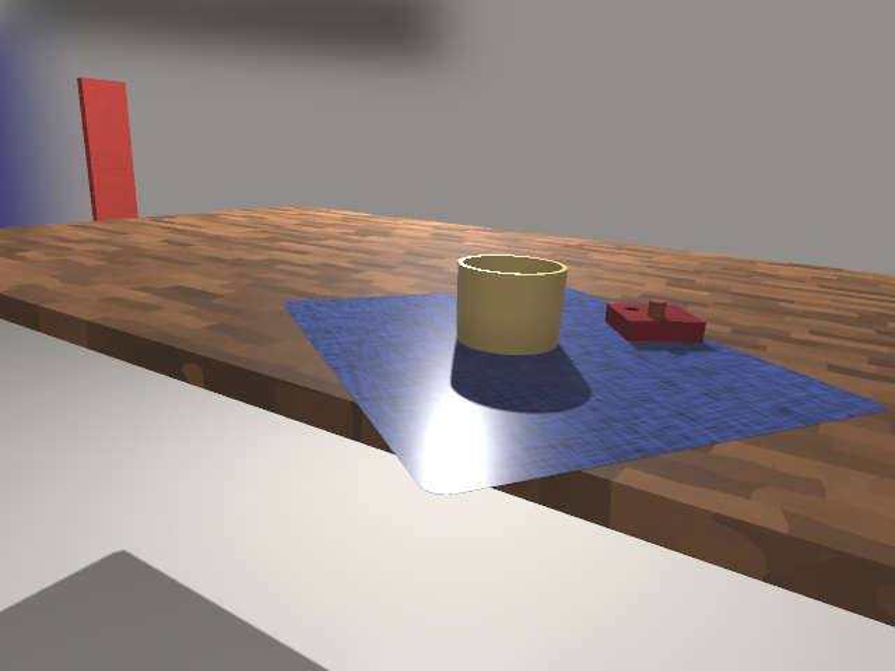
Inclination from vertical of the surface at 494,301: 1 degree
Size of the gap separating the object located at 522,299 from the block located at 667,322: 6.9 cm
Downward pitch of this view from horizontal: 17 degrees
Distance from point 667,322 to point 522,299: 16.5 cm
